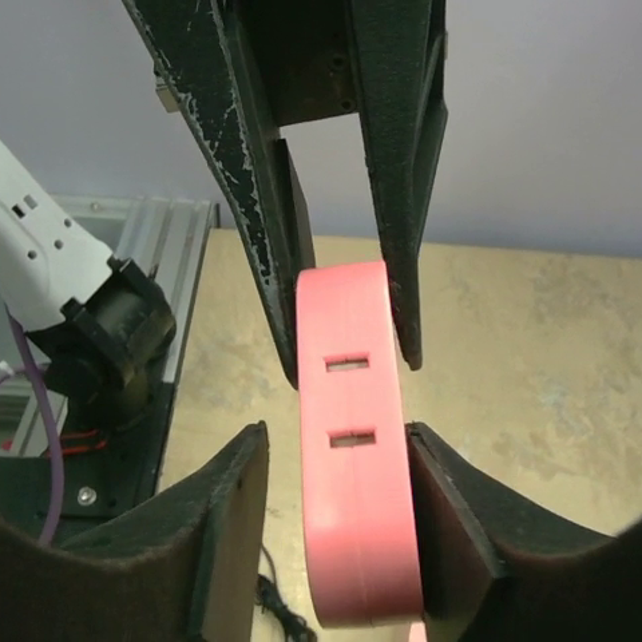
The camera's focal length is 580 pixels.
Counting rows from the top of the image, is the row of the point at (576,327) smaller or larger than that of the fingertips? Smaller
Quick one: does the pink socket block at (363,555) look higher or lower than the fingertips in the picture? Lower
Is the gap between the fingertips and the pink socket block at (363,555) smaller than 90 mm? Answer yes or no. Yes
